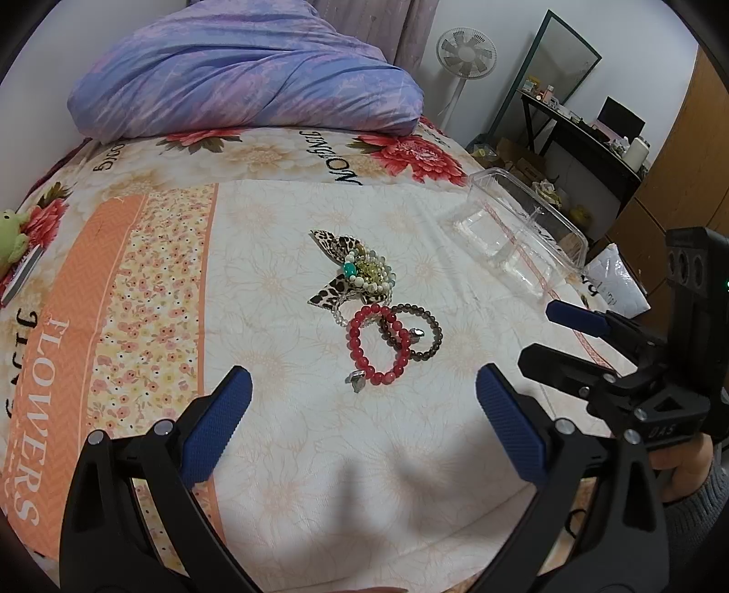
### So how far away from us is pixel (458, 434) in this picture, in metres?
roughly 0.212 metres

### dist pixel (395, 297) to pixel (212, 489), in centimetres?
roughly 25.0 centimetres

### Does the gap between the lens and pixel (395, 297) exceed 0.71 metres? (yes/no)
no

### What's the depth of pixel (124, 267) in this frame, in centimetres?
roughly 21.6 centimetres

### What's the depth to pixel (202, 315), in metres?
roughly 0.223 metres

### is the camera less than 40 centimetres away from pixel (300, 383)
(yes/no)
yes

